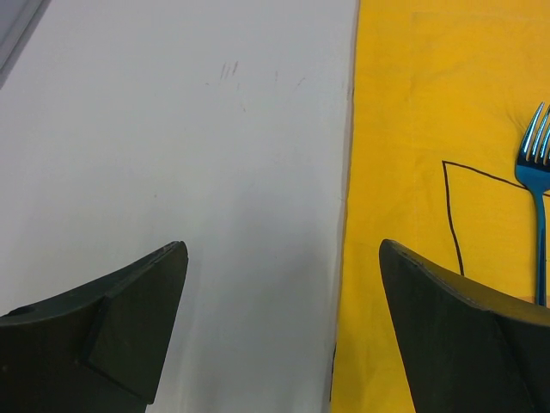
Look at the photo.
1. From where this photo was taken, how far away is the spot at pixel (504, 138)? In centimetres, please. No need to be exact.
23 centimetres
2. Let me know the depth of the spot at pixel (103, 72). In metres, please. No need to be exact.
0.25 metres
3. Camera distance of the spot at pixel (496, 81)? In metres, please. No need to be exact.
0.25 metres
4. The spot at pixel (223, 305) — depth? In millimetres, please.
183 millimetres
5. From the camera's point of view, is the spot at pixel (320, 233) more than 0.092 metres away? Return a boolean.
true
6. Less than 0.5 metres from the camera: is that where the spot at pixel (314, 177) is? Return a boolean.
true
